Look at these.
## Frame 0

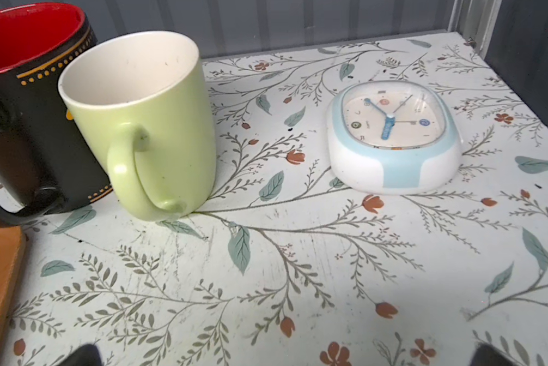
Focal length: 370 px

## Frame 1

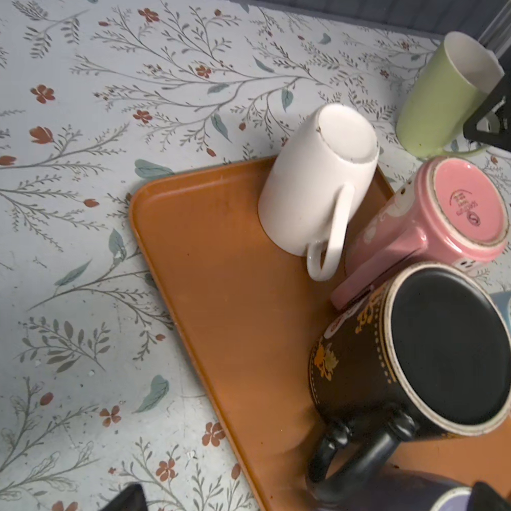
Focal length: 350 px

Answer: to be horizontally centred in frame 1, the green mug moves left.
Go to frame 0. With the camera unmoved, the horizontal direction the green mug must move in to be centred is right.
